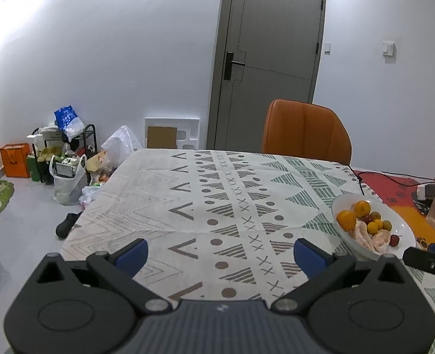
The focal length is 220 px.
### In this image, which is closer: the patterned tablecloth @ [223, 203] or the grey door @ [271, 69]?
The patterned tablecloth.

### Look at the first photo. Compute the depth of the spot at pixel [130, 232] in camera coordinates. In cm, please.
About 31.9 cm.

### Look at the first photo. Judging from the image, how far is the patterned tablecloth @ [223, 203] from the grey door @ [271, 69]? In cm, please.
About 160.0 cm.

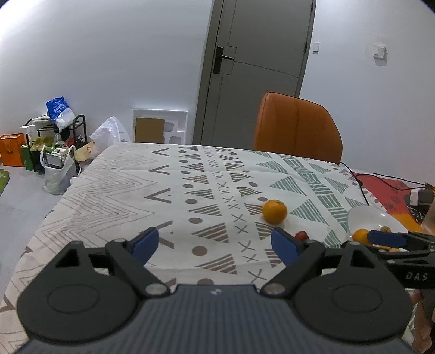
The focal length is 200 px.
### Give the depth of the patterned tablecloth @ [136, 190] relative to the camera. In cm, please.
About 31.5 cm.

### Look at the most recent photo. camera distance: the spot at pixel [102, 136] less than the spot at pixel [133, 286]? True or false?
False.

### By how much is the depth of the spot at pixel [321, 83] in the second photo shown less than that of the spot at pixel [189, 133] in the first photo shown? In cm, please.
50.3 cm.

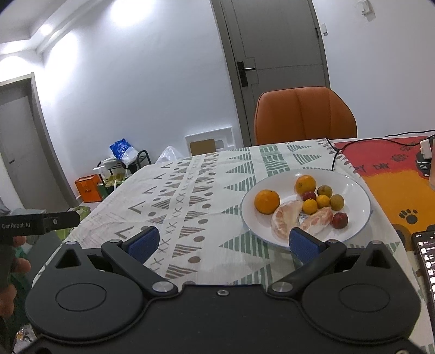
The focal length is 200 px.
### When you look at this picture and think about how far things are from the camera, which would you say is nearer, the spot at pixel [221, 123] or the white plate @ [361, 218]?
The white plate @ [361, 218].

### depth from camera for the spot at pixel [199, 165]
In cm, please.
About 60.7 cm.

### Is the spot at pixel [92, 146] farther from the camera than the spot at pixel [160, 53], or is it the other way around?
The spot at pixel [92, 146].

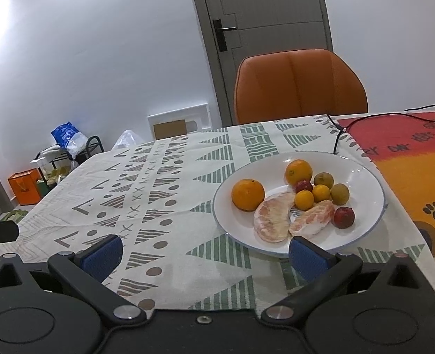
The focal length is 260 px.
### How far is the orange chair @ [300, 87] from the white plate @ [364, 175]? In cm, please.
About 64.1 cm.

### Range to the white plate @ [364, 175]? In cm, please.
About 29.8 cm.

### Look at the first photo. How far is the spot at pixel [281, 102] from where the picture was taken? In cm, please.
About 88.0 cm.

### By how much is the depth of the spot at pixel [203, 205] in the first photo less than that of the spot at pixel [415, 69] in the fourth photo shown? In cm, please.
34.6 cm.

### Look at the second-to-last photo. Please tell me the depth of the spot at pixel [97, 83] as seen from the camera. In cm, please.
About 171.4 cm.

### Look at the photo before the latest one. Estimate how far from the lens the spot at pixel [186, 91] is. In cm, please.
About 170.8 cm.

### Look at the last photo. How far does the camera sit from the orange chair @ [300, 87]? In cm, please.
About 84.9 cm.

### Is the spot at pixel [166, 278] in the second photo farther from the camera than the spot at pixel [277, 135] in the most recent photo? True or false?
False.

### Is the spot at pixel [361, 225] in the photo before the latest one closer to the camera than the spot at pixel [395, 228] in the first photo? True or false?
True.

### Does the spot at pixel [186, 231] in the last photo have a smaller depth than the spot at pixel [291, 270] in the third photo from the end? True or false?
False.

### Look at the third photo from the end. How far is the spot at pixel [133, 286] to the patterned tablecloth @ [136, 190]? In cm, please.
About 27.5 cm.

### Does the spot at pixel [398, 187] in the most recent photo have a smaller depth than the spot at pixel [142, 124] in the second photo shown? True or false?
True.

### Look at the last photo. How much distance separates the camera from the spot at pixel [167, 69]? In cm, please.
About 170.1 cm.

